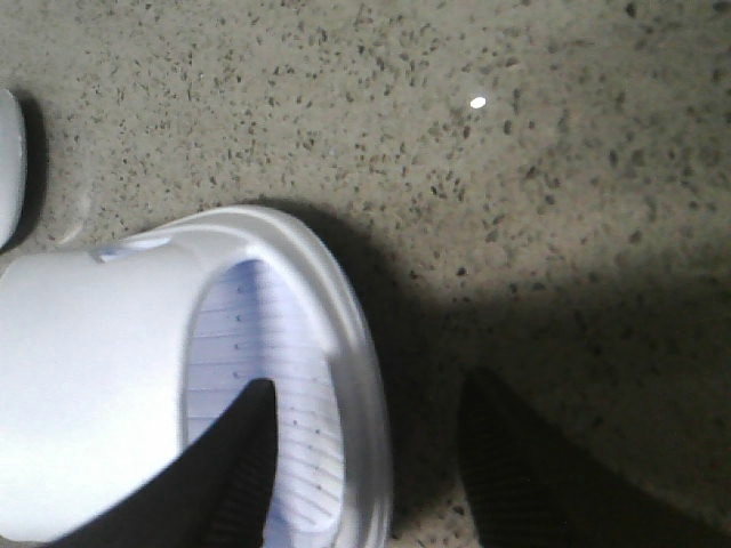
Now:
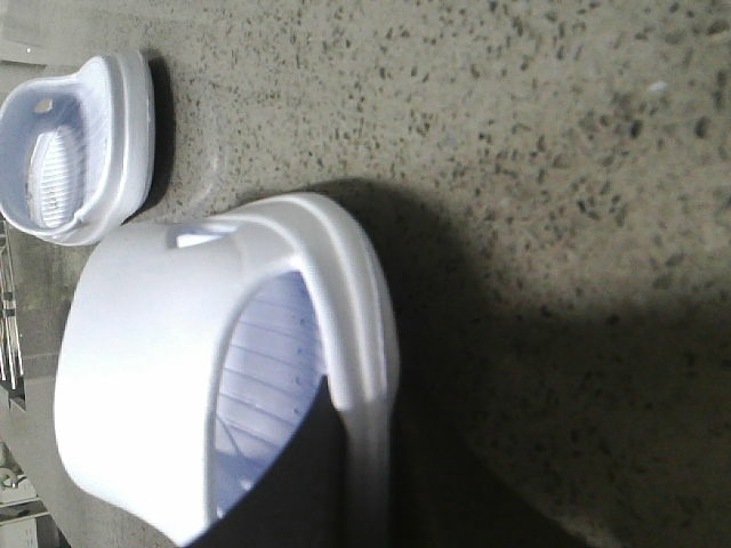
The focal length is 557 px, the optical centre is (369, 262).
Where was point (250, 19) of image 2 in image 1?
[138, 61]
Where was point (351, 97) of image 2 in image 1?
[242, 123]
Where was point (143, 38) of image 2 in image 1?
[10, 79]
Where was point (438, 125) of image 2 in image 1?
[321, 140]
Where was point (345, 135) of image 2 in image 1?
[237, 154]
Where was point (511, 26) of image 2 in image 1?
[375, 64]
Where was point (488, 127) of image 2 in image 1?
[362, 138]
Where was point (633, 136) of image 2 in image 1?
[465, 137]
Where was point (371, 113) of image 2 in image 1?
[262, 135]
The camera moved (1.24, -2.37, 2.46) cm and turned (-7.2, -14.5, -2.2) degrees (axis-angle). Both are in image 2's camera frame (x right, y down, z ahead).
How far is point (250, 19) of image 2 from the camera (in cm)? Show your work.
In image 1: (138, 61)
Lens distortion: small
With the camera's turn undone = (138, 61) rotated by (7.2, 14.5, 2.2) degrees = (292, -12)
Disparity in x = 292 - 250 = 42 px
Pixels from centre = 292 - 369 = -77 px
Depth = (focal length * move right - pixels from centre * move ahead) / disparity = (557 * 1.24 - (-77) * 2.46) / 42 = (690.68 - (-189.42)) / 42 = 880.1 / 42 = 21.0 cm
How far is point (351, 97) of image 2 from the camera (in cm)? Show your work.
In image 1: (242, 123)
Lens distortion: small
With the camera's turn undone = (242, 123) rotated by (7.2, 14.5, 2.2) degrees = (390, 48)
Disparity in y = 48 - 97 = -49 px
Pixels from centre = 48 - 262 = -214 px
Depth = (focal length * move down - pixels from centre * move ahead) / disparity = (557 * (-2.37) - (-214) * 2.46) / (-49) = (-1320.09 - (-526.44)) / (-49) = -793.65 / (-49) = 16.2 cm
